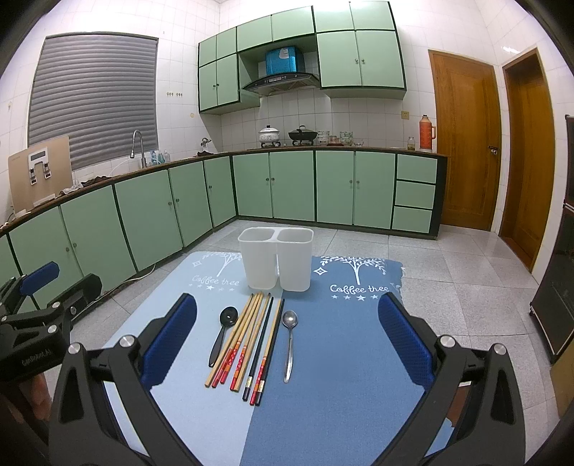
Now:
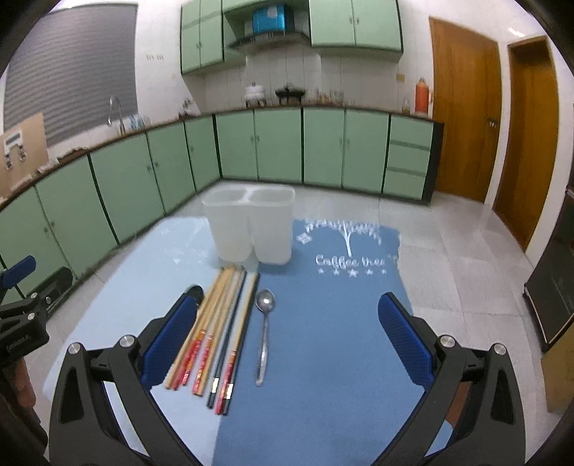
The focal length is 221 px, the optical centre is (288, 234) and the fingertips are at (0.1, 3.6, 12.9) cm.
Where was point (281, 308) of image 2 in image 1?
[302, 324]
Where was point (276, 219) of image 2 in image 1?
[299, 254]
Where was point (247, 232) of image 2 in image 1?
[274, 265]
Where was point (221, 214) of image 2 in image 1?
[253, 249]
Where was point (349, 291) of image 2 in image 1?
[358, 311]
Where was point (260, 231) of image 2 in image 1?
[285, 264]
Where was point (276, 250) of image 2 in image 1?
[298, 280]
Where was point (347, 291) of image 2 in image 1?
[357, 311]
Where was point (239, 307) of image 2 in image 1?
[268, 324]
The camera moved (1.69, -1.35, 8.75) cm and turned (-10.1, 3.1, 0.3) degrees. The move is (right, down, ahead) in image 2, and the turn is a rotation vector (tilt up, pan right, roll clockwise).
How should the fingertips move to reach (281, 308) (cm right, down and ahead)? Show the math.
Same point in image 1: (302, 324)
Lens distortion: too large to triangulate
Depth ≈ 31.6 cm
Right of the camera ≈ -1.0 cm
Down from the camera ≈ 11.0 cm
From the fingertips = (right, down, depth) − fingertips = (-1.0, 11.0, 31.6) − (0.1, 3.6, 12.9) = (-1.1, 7.4, 18.7) cm
Between the fingers? no
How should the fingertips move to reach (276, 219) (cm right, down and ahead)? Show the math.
Same point in image 1: (299, 254)
Lens distortion: small
Without the rotation = (299, 254) rotated by (10.1, -3.1, -0.3) degrees = (287, 215)
Parallax in x = 287 − 276 = 11 px
Pixels from centre = 287 − 288 = -1 px
Depth = (focal length × move right − pixels from centre × move ahead) ÷ parallax = (221 × 1.69 − (-1) × 8.75) ÷ 11 = (373.49 − (-8.75)) ÷ 11 = 382.24 ÷ 11 = 34.7 cm
Right of the camera = (x − centre x) × depth ÷ focal length = (276 − 288) × 34.7 ÷ 221 = -1.9 cm
Down from the camera = (y − centre y) × depth ÷ focal length = (219 − 234) × 34.7 ÷ 221 = -2.4 cm
From the fingertips = (right, down, depth) − fingertips = (-1.9, -2.4, 34.7) − (0.1, 3.6, 12.9) = (-2.0, -6.0, 21.8) cm
Between the fingers? no
